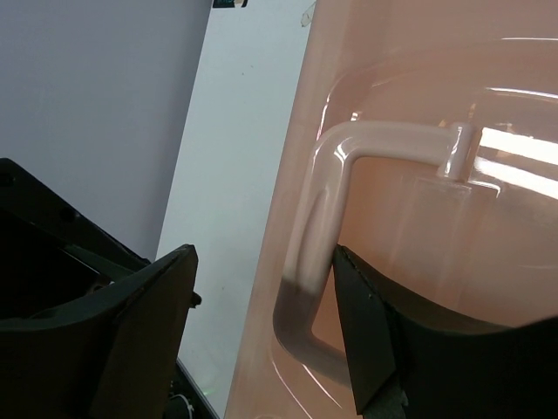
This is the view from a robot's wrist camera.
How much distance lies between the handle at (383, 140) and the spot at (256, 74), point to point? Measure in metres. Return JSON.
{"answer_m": 0.445}
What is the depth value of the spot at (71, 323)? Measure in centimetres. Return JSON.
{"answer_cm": 6.4}
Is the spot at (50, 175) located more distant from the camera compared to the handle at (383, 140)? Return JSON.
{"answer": true}
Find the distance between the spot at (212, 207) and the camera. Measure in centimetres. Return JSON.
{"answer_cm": 61.2}
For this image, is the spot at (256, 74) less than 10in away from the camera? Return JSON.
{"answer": false}
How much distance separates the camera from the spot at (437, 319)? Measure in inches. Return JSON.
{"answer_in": 2.9}
